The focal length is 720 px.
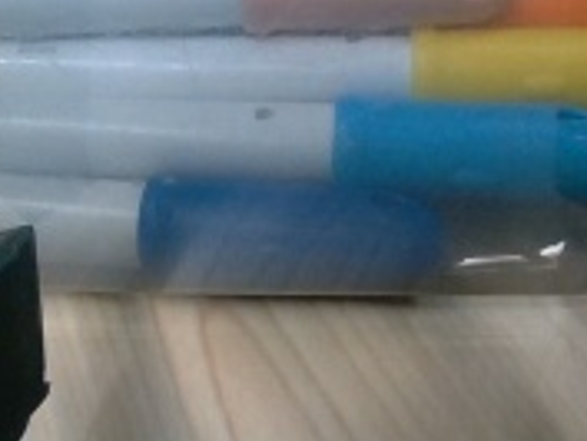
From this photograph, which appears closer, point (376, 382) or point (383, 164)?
point (383, 164)

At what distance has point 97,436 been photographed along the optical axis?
0.116 metres

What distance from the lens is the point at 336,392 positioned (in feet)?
0.386

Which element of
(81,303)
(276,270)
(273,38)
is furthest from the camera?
(81,303)

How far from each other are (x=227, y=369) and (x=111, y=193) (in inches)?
1.58

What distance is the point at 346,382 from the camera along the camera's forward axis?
0.389 ft

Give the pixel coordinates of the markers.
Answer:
(217, 137)

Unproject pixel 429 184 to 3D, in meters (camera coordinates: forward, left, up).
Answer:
(0.092, -0.017, 0.005)

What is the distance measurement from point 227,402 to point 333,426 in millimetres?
18

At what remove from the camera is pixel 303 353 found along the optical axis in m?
0.122

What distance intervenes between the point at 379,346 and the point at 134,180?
52 millimetres

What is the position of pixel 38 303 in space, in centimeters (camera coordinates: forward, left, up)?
(8.8, 3.2, -1.0)

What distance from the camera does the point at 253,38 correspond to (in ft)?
0.273

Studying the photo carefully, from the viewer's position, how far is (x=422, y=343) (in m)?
0.122

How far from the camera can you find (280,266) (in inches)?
4.18

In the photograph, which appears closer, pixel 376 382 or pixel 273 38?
pixel 273 38

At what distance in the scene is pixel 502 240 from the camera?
0.354ft

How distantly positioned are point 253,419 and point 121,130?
0.050 meters
